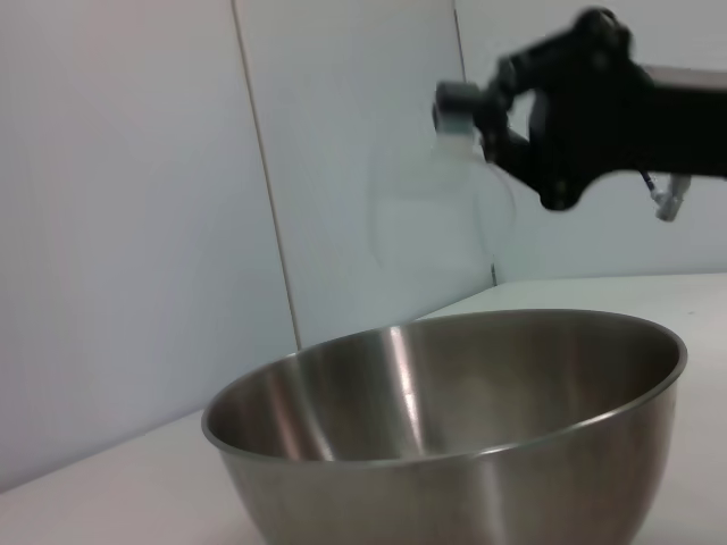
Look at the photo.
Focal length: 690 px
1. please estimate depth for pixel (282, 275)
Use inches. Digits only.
29.8
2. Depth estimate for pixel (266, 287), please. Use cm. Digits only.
74.1
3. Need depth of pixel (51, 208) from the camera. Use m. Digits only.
0.587
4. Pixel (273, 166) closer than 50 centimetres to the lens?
No.
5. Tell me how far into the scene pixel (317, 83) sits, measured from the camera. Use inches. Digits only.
31.6
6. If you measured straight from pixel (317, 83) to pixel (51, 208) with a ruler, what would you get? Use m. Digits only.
0.345
